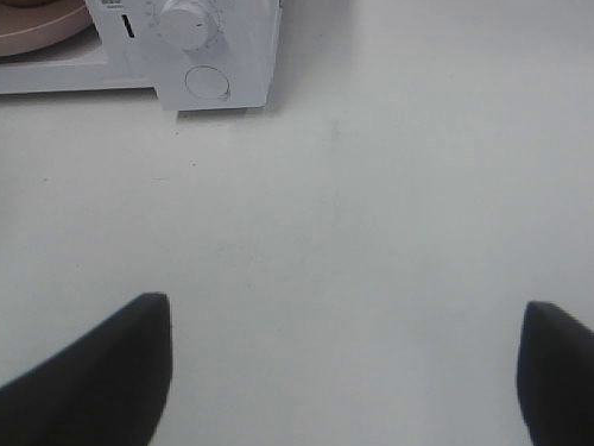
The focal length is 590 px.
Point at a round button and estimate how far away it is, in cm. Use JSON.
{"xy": [206, 81], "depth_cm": 49.4}
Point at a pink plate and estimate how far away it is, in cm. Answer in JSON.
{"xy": [2, 30], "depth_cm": 51.1}
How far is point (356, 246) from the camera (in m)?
0.43
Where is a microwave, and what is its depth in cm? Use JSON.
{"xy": [175, 10], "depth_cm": 43.0}
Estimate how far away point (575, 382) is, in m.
0.10
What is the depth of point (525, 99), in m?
0.52
